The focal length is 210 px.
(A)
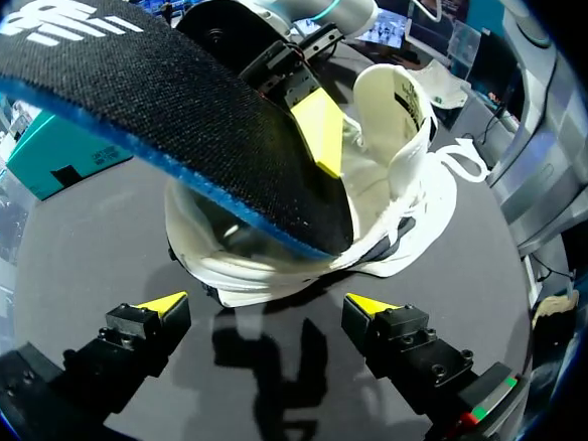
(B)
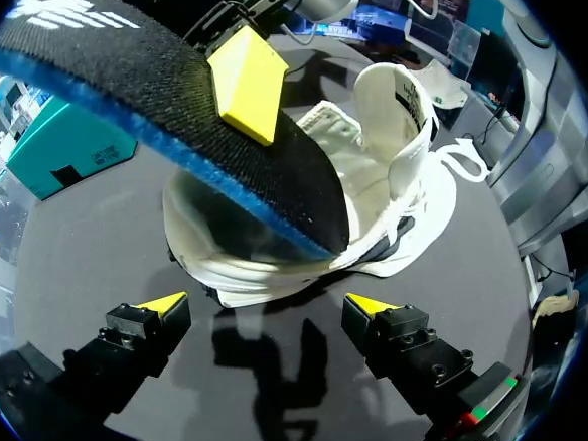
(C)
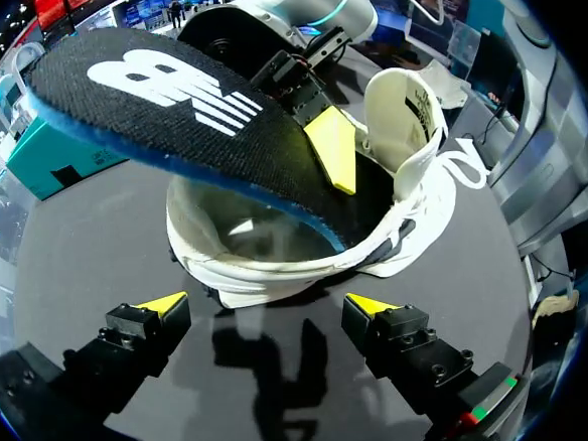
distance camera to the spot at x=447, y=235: 225 millimetres.
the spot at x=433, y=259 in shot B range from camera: 208 millimetres.
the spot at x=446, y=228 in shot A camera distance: 229 millimetres.
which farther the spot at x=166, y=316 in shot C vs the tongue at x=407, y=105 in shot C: The tongue at x=407, y=105 in shot C.
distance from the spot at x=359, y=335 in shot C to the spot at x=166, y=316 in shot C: 88 millimetres.
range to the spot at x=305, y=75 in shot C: 114 millimetres.
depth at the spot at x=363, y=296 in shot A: 188 millimetres.
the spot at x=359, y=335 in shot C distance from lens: 87 millimetres.
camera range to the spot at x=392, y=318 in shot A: 70 millimetres.
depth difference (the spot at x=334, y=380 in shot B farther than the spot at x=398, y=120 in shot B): 41 millimetres.
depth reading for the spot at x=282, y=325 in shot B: 171 millimetres.
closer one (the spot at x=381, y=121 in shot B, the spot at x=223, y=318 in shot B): The spot at x=381, y=121 in shot B.
